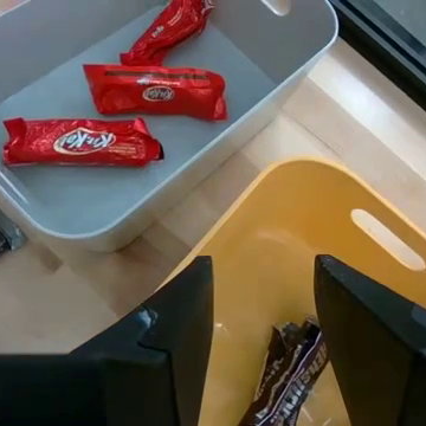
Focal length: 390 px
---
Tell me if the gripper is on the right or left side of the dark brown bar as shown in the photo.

left

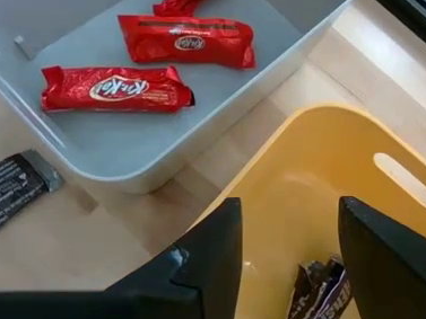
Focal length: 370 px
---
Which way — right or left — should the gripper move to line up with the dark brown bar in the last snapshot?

right

